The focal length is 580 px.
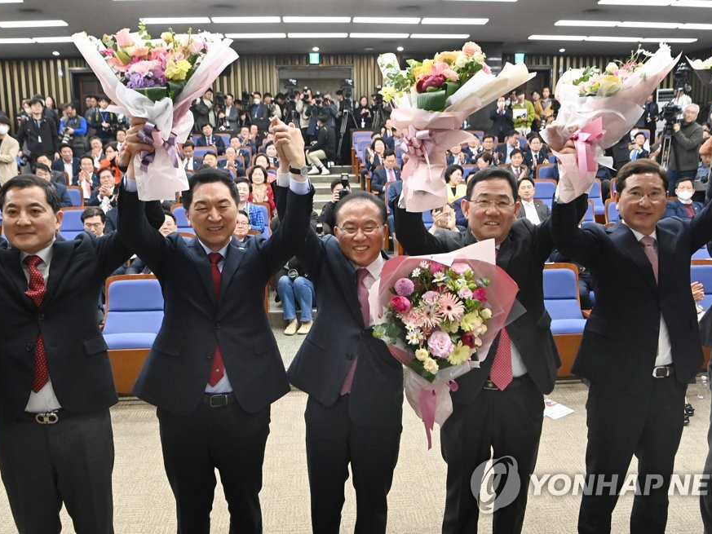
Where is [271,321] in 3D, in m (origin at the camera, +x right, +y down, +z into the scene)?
(-0.74, 0.48, 5.11)

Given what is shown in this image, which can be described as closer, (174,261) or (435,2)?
(174,261)

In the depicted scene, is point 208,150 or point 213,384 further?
point 208,150

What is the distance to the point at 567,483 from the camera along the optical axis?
2.77 meters

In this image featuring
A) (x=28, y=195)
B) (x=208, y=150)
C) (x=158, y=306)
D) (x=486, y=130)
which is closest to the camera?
(x=28, y=195)

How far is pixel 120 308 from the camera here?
3939 millimetres

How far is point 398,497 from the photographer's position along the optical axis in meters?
2.69

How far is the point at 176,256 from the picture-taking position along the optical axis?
6.16 ft

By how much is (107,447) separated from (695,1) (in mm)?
11377

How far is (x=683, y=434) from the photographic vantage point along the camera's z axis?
3.29m

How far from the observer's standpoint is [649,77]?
175 cm

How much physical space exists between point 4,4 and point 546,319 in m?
10.5

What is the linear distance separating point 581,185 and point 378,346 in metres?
0.79

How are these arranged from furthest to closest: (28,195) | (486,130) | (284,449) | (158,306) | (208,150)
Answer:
1. (486,130)
2. (208,150)
3. (158,306)
4. (284,449)
5. (28,195)

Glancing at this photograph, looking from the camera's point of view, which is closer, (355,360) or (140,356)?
(355,360)

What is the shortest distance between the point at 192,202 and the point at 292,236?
0.34 metres

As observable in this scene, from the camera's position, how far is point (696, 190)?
641cm

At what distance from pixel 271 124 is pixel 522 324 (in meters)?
1.01

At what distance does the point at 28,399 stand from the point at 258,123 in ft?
34.0

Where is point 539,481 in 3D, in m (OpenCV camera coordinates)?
(0.88, 1.03, 2.81)

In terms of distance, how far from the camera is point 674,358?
1948 millimetres

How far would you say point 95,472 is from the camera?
70.4 inches

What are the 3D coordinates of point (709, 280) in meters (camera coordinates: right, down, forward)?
(2.48, 0.09, 4.08)
